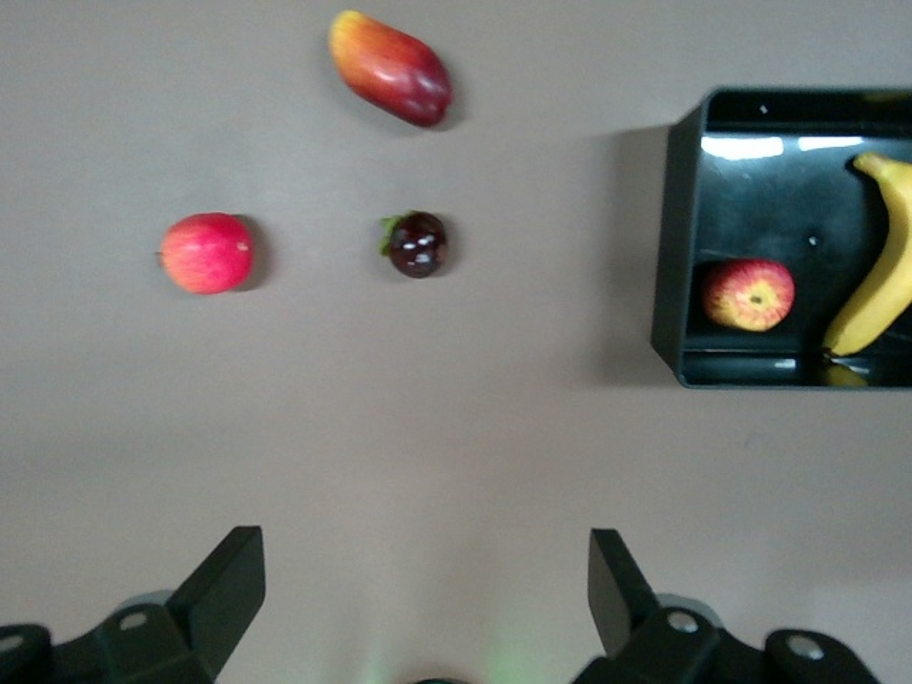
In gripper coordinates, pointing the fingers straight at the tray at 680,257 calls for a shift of 198 mm to the right and 113 mm up.
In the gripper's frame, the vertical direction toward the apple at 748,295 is up.
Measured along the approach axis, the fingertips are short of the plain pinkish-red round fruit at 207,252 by 340 mm.
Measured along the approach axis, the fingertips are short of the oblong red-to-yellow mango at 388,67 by 321 mm.
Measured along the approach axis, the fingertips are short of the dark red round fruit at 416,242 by 348 mm.
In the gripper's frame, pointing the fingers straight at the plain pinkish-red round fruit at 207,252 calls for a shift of 218 mm to the left and 118 mm up.
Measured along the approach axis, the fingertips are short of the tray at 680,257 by 318 mm.
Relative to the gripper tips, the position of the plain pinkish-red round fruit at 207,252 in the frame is higher.
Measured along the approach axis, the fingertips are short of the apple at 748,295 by 334 mm.
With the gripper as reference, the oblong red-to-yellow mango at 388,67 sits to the left.
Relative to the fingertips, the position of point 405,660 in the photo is lower.
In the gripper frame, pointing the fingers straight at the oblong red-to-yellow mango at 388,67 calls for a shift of 51 mm to the left and 270 mm up.
